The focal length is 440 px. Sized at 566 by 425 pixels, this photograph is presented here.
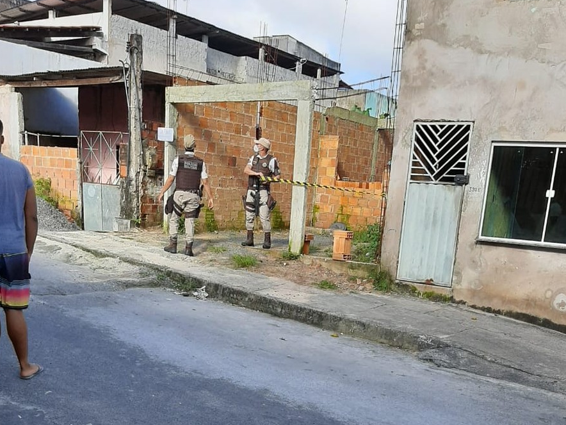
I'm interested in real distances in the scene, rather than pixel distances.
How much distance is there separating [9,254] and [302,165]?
490 centimetres

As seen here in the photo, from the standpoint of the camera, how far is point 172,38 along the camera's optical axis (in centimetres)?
1940

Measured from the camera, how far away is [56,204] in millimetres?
10586

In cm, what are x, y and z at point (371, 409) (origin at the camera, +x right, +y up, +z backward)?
(61, -137, -306)

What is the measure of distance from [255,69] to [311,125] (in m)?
18.5

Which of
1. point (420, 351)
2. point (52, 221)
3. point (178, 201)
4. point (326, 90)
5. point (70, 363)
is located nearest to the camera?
point (70, 363)

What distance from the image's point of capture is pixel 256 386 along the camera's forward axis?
10.7ft

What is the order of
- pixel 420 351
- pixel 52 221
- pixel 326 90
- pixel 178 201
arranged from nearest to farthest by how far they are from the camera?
pixel 420 351 → pixel 178 201 → pixel 52 221 → pixel 326 90

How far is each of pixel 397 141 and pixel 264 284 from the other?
2673 mm

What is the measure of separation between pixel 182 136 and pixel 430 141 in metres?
5.06

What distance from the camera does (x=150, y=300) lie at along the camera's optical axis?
527 centimetres

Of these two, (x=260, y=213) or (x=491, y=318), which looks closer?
(x=491, y=318)

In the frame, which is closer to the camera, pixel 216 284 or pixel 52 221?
pixel 216 284

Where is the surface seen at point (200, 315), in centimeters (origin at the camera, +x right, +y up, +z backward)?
(-93, -116, -495)

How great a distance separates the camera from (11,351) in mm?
3434

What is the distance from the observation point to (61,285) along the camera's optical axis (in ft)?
17.6

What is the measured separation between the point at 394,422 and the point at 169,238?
5.29 metres

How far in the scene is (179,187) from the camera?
7.10 metres

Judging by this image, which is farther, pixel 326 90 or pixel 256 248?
pixel 326 90

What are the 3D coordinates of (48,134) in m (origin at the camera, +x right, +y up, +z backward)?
(-7.53, 2.51, -14.08)

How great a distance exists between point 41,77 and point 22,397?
965 centimetres

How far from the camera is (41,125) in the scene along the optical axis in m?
14.2

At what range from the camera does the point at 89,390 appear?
297cm
